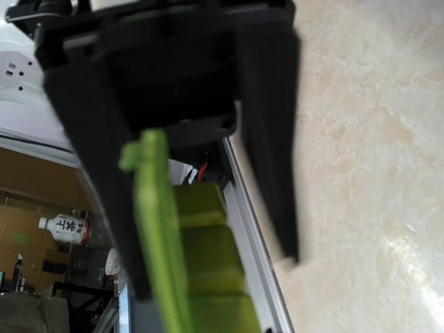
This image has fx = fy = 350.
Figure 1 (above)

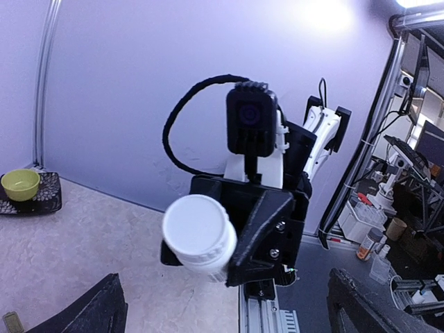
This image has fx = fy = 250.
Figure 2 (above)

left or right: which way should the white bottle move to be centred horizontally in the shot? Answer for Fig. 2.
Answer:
Left.
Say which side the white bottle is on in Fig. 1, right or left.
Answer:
Left.
